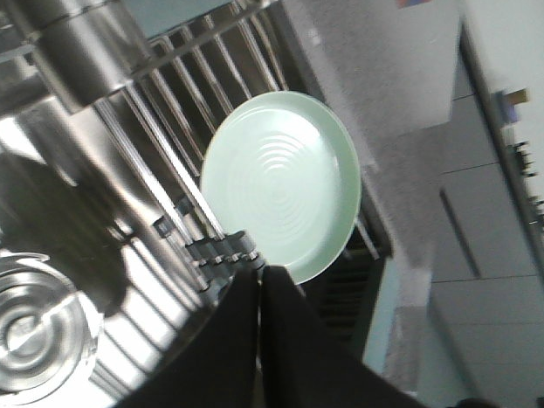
The estimated depth of the plate located at (x=284, y=193) from the camera is 42.8 cm.
The direct distance between the surface at (x=344, y=223) and the plate located at (x=284, y=193) works out to 7.5 cm.
Measured in 3D, the distance from the surface at (x=294, y=59) to the surface at (x=112, y=89) is 31.8 cm.
The surface at (x=317, y=324) lies at a distance from the surface at (x=389, y=380) of about 47.3 cm.
